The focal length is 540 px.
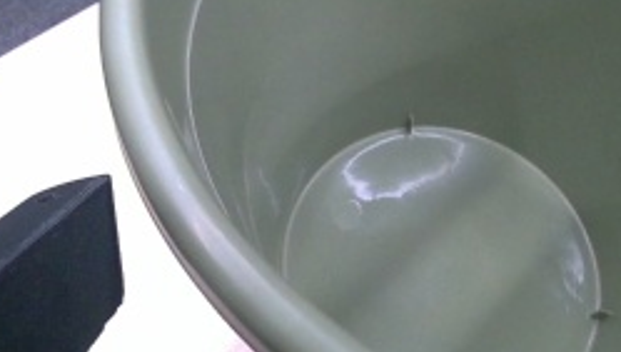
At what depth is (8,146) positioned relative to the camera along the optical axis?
324mm

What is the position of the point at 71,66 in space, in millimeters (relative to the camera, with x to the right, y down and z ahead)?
(-154, -71, 352)

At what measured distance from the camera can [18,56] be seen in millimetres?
356

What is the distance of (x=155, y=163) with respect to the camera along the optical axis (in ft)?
0.27

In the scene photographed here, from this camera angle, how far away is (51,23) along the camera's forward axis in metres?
1.29

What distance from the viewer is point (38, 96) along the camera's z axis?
13.42 inches

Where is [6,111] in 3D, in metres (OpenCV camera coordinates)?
(-0.186, -0.040, 0.336)

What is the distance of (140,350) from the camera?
0.27 metres

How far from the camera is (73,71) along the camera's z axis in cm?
35.0

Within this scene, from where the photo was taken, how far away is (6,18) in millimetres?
1302

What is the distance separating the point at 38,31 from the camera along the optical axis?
1279mm
